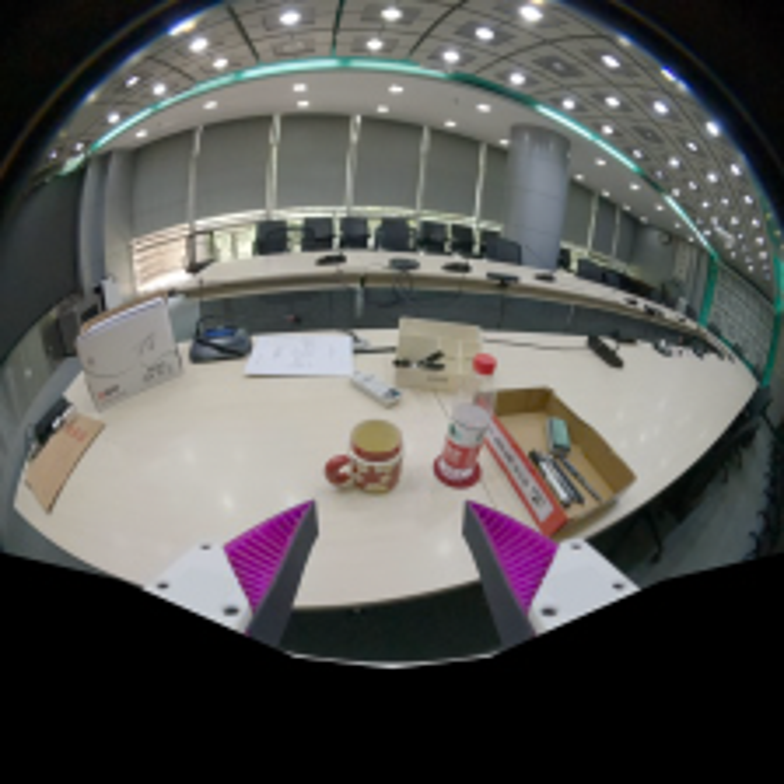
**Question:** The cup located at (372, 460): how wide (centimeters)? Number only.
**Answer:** 9.7

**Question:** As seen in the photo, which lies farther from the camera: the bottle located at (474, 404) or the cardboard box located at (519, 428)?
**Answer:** cardboard box

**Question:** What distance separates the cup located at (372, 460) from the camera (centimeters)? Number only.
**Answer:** 43.9

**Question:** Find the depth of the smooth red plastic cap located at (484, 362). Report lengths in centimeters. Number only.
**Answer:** 38.6

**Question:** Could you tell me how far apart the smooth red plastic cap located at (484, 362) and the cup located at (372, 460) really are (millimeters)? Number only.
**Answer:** 211

